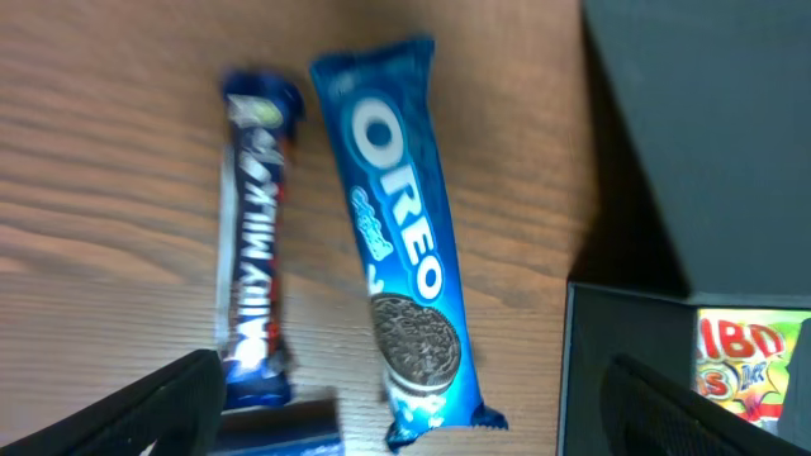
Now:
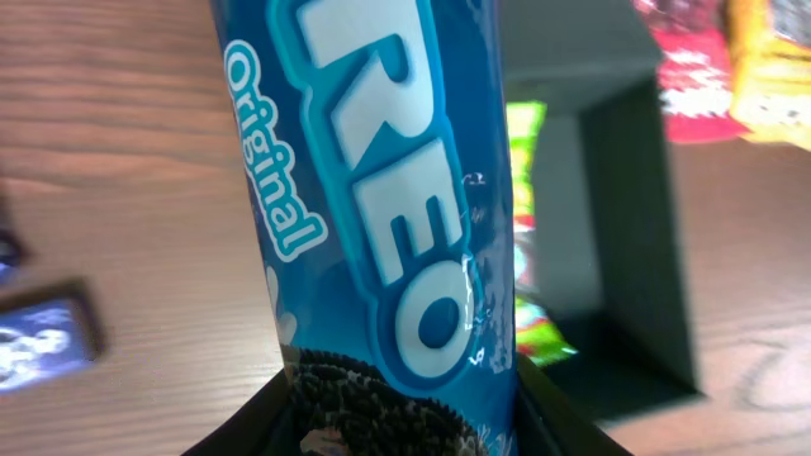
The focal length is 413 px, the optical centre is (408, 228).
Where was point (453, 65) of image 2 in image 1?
moved
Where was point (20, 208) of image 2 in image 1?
[294, 309]
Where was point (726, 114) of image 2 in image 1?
out of view
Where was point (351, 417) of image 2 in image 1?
moved
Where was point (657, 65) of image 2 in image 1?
out of view
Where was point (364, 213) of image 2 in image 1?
moved
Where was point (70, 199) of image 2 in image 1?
[345, 307]
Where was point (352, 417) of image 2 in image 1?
moved
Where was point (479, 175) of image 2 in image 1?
moved
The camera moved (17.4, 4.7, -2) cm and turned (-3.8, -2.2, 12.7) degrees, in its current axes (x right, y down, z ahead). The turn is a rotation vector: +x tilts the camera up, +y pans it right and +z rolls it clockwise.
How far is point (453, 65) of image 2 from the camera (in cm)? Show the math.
In image 1: it moved, so can't triangulate
Depth ≈ 5.9 cm
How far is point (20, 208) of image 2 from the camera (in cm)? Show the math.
In image 1: (294, 309)
Lens distortion: small
Corrected for the turn = (294, 309) rotated by (3.8, 2.2, -12.7) degrees = (329, 301)
Parallax in x = 329 − 20 = 309 px
Pixels from centre = 329 − 408 = -79 px
Depth = (focal length × move right − pixels from centre × move ahead) / parallax = (413 × 17.4 − (-79) × (-2)) / 309 = (7186.2 − 158) / 309 = 7028.2 / 309 = 22.7 cm
